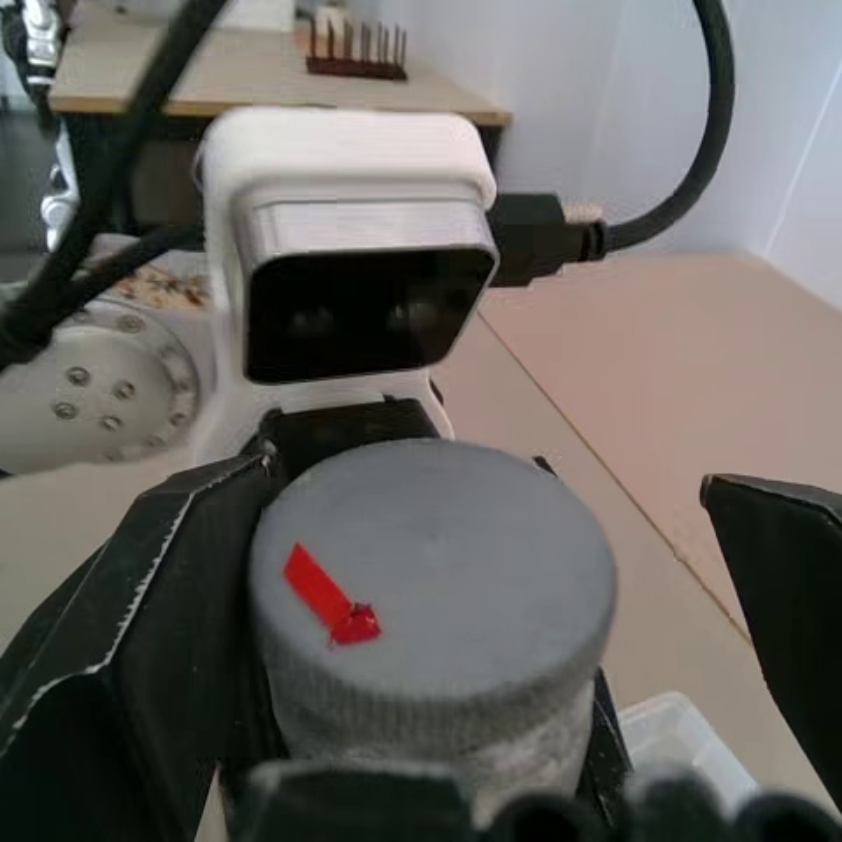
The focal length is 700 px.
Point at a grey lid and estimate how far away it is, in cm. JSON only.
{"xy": [449, 562], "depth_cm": 8.5}
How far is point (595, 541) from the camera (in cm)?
9.3
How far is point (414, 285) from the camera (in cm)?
11.1
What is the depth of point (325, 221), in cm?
10.1
